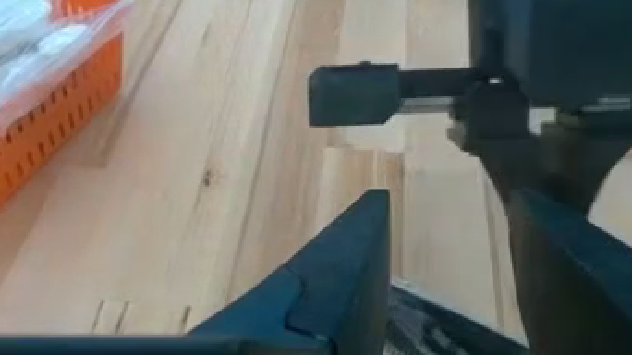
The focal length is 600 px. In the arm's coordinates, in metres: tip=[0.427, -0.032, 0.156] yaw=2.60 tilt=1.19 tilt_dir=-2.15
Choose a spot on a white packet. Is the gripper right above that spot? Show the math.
White packet: pixel (17, 85)
Spot straight below the gripper: below the picture
Error right in the picture ≈ -0.180 m
Error up in the picture ≈ 0.140 m
Picture right, in the arm's axes = (cos(yaw), sin(yaw)) = (cos(2.60), sin(2.60)) = (-0.857, 0.516)
Picture up, in the arm's axes = (-sin(yaw), cos(yaw)) = (-0.516, -0.857)
Move = error right · picture right + error up · picture up = -0.180 · (-0.857, 0.516) + 0.140 · (-0.516, -0.857) = (0.082, -0.213) m
New position = tip + move = (0.427, -0.032) + (0.082, -0.213) = (0.509, -0.245) m
Distance to move = √(0.082² + (-0.213)²) = 0.228 m
Lined up (within 0.02 m)? 0.228 ≥ 0.02, so no
